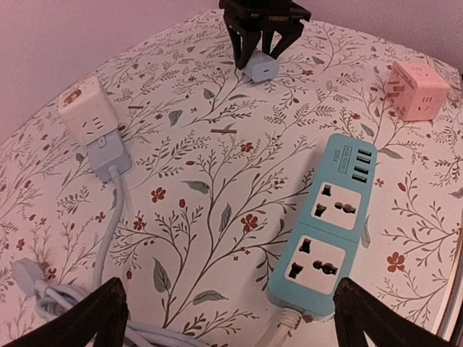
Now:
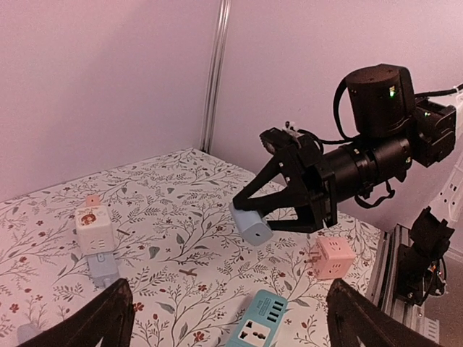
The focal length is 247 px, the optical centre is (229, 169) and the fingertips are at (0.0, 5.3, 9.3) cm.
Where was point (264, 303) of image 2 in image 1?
[343, 154]
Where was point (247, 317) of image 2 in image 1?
[320, 180]
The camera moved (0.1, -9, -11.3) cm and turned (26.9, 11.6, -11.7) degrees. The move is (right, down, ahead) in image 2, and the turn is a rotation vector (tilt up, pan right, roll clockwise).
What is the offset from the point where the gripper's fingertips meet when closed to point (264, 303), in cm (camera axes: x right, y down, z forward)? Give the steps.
In image 1: (343, 154)
Lens distortion: too large to triangulate
Depth by eye ≈ 30.9 cm
Right of the camera ≈ 4.9 cm
Down from the camera ≈ 18.8 cm
Offset = (right, down, depth) - fingertips = (4.9, 18.8, 30.9) - (0.0, 5.3, 9.3) = (4.9, 13.5, 21.6) cm
If I closed now, would that point be between the fingertips? no
